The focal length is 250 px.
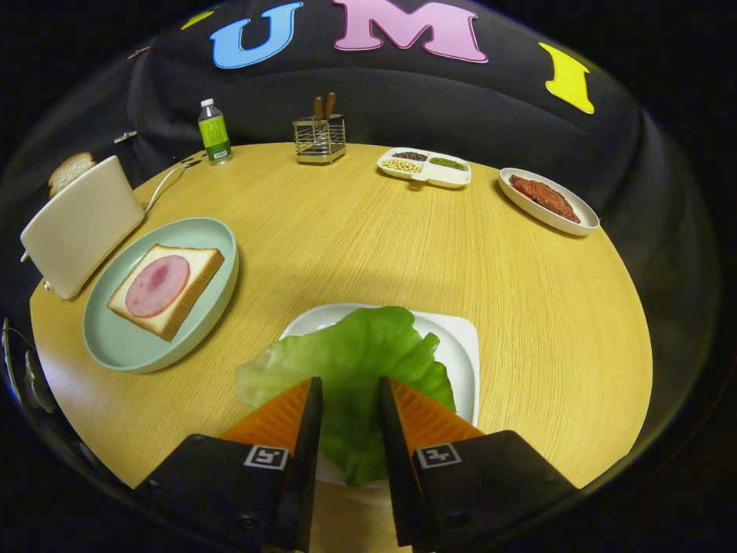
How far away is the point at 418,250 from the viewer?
251mm

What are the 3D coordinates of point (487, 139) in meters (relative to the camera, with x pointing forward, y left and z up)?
(0.481, -0.296, 0.388)

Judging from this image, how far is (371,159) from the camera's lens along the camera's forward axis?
453 millimetres

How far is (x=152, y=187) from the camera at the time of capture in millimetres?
438

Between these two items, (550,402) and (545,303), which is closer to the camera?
(550,402)

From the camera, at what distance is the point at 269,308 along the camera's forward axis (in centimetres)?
19.1

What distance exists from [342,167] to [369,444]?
458 millimetres

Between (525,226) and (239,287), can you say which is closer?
(239,287)

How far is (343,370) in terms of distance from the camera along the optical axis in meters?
0.139

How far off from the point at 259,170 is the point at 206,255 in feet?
1.050

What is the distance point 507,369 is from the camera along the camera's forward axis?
154 millimetres

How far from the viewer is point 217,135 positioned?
42.3cm

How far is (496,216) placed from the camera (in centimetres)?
31.6

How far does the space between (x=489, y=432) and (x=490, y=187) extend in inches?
16.84

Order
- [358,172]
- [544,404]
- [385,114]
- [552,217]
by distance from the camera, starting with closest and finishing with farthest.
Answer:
[544,404] → [552,217] → [358,172] → [385,114]

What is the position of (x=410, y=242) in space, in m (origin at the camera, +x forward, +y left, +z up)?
(0.262, -0.044, 0.042)

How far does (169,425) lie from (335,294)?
18.5 centimetres
